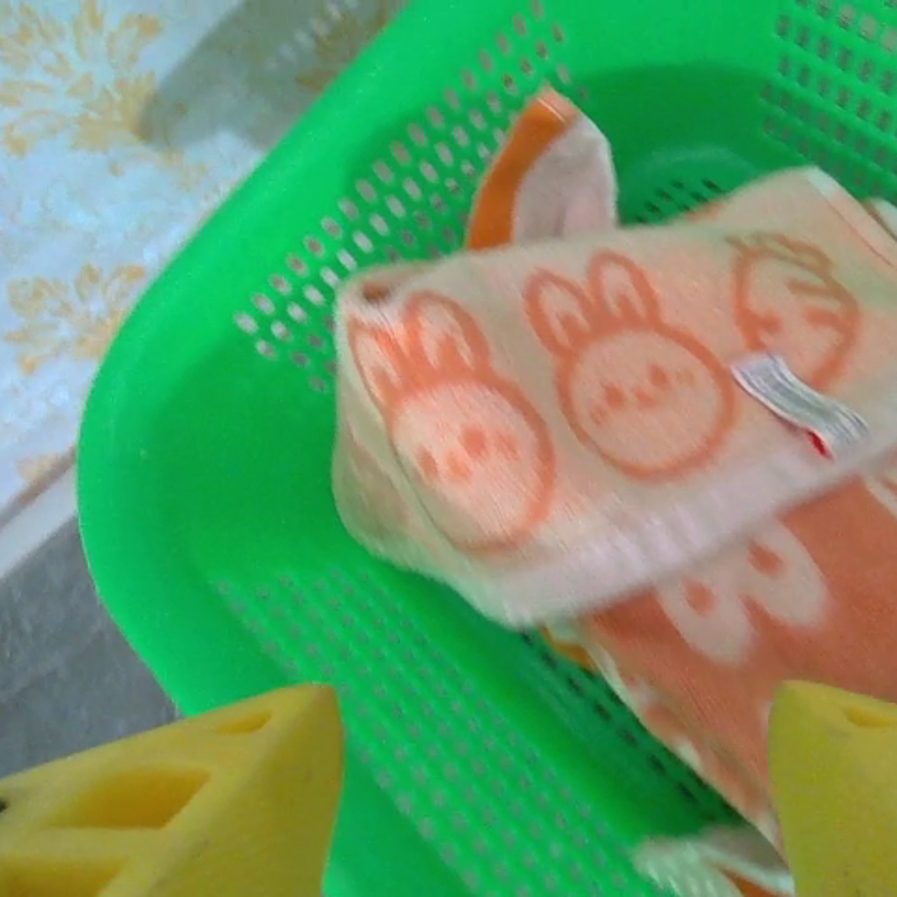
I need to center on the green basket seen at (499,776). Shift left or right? left
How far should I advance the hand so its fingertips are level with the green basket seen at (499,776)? about 7.0 centimeters
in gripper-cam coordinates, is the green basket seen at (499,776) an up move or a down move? down
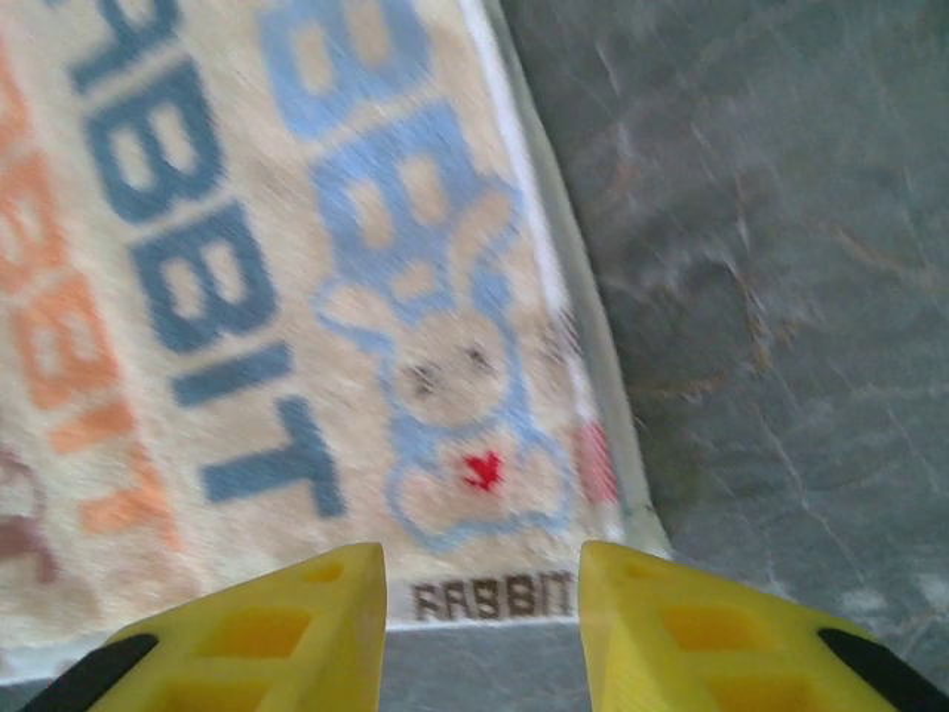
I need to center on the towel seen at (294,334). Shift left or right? left
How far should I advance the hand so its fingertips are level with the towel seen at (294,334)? about 7.0 centimeters
